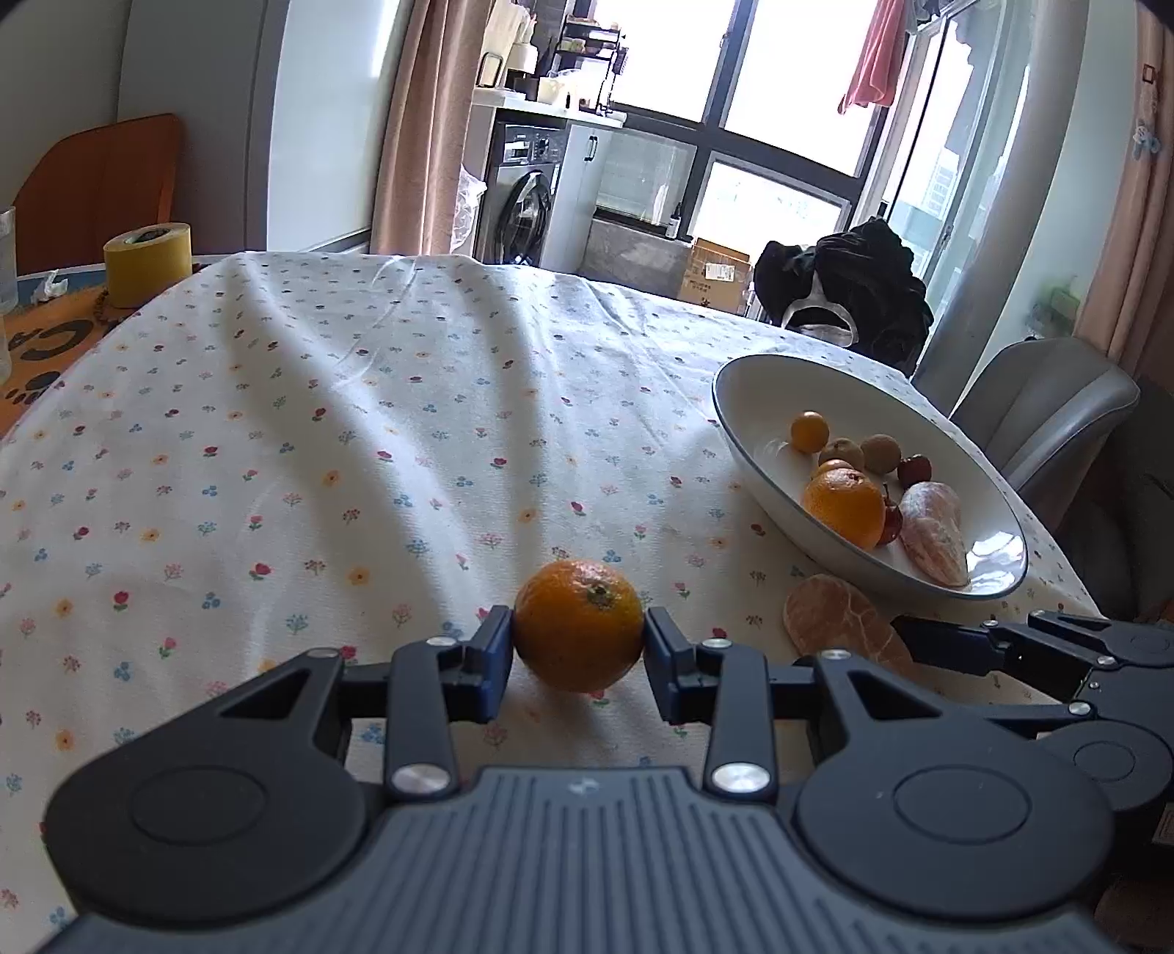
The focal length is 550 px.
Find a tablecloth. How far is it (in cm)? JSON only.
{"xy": [294, 441], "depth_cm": 22.0}
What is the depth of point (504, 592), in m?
0.188
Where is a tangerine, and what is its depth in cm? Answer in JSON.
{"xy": [578, 624], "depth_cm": 13.0}
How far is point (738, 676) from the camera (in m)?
0.086
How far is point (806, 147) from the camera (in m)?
2.127
